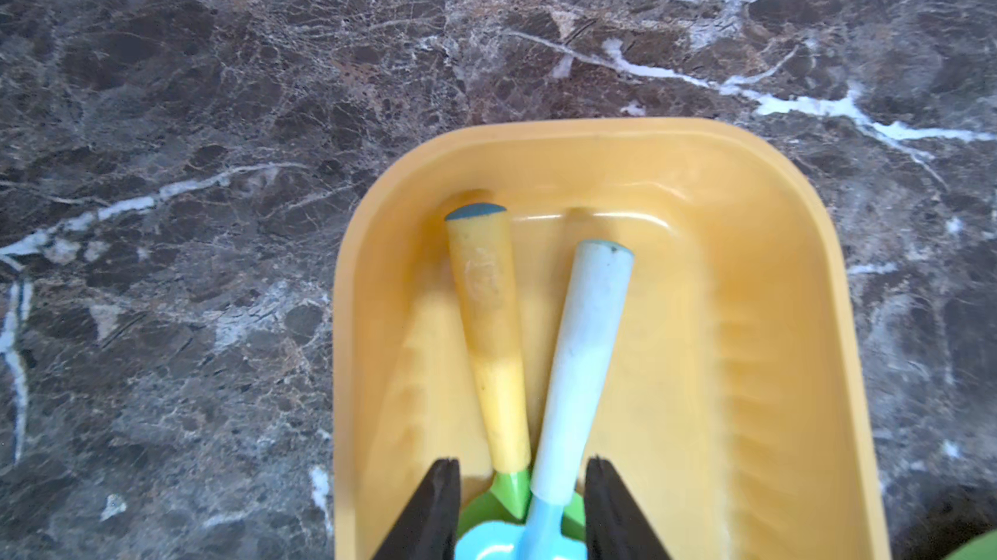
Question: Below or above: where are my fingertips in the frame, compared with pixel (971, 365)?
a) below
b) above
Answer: a)

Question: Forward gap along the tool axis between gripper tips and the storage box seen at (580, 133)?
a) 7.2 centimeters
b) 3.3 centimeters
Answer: a)

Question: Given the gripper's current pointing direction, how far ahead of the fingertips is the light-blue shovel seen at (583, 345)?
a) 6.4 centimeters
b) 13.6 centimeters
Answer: a)

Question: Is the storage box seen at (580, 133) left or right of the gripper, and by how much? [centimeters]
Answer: 1.9 centimeters right

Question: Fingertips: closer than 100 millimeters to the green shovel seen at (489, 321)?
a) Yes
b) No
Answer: a)

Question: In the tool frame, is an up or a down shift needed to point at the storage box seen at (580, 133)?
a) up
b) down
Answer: a)

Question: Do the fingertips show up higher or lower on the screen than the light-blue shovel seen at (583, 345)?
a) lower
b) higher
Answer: a)

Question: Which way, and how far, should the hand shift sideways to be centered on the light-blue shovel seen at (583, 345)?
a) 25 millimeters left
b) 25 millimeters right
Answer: b)

